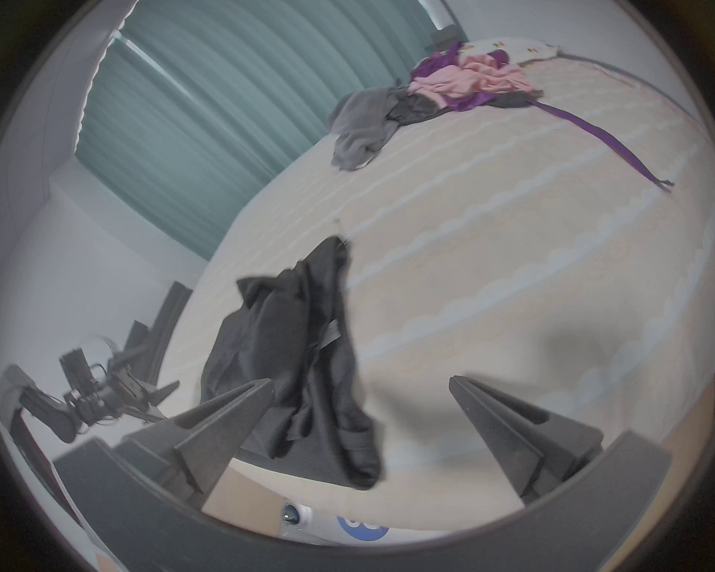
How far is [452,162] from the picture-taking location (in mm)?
199

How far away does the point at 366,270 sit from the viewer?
190 millimetres

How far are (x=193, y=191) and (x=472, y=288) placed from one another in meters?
2.33

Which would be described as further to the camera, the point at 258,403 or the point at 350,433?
the point at 350,433

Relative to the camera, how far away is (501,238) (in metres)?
0.12

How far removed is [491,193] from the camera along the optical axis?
0.484ft

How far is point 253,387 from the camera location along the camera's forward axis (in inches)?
2.99

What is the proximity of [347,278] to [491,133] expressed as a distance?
0.900 ft

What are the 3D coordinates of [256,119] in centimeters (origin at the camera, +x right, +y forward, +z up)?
(-75.5, 105.4, 124.7)

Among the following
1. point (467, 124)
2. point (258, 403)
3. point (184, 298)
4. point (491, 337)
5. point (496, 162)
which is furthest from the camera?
point (184, 298)

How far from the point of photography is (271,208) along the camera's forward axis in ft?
2.02

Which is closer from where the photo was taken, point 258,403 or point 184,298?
point 258,403

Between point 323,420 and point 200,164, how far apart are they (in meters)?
2.12

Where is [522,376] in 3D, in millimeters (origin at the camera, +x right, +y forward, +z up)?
(89, 79, -48)

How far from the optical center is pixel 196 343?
0.42 metres

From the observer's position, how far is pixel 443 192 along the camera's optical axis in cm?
18.3

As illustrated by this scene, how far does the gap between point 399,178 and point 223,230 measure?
227.6cm

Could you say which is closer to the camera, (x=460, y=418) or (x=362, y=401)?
(x=460, y=418)

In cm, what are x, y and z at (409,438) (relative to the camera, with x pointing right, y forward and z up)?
(3.1, 9.6, -9.1)

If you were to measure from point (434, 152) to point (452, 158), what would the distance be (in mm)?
42

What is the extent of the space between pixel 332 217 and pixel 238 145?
1.65 m

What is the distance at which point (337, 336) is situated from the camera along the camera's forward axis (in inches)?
6.53

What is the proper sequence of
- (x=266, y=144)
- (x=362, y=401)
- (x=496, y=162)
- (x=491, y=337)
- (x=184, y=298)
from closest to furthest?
1. (x=491, y=337)
2. (x=362, y=401)
3. (x=496, y=162)
4. (x=266, y=144)
5. (x=184, y=298)
